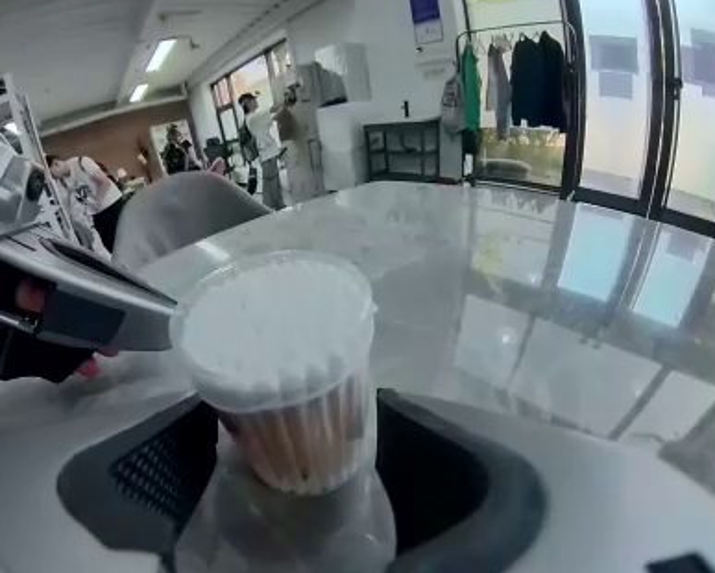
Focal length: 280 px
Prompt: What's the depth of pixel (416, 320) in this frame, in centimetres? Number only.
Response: 18.3

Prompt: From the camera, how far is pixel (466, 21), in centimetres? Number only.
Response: 194.3

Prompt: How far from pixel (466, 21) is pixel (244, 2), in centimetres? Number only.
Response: 264.8

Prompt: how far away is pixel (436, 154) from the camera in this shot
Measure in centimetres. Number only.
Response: 265.4

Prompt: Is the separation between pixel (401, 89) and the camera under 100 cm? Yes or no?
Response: No.

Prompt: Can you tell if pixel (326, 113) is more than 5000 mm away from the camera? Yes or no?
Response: No.

